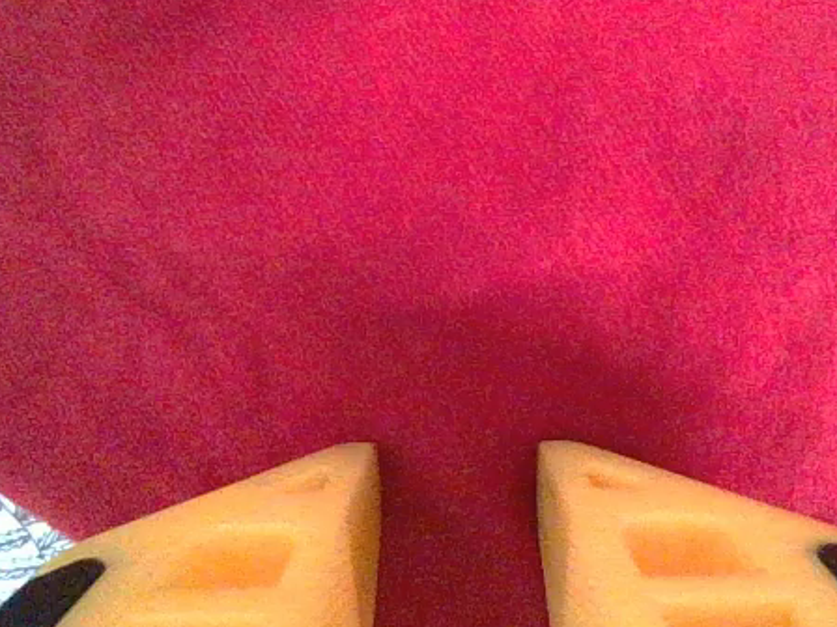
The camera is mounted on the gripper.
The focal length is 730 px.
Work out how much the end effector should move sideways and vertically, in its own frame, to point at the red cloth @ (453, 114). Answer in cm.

0.1 cm left, 4.1 cm up

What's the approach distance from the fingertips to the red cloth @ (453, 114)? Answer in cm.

2.1 cm

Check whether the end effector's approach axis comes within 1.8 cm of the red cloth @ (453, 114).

no

